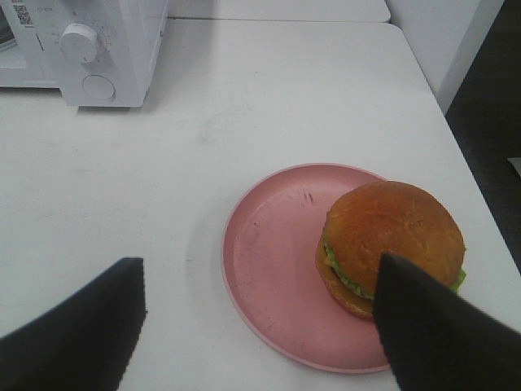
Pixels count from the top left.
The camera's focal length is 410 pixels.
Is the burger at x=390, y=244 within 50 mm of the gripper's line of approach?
No

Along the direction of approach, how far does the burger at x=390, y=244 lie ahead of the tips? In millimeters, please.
Roughly 161 mm

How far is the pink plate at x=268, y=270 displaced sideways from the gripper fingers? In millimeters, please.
Right: 12 mm

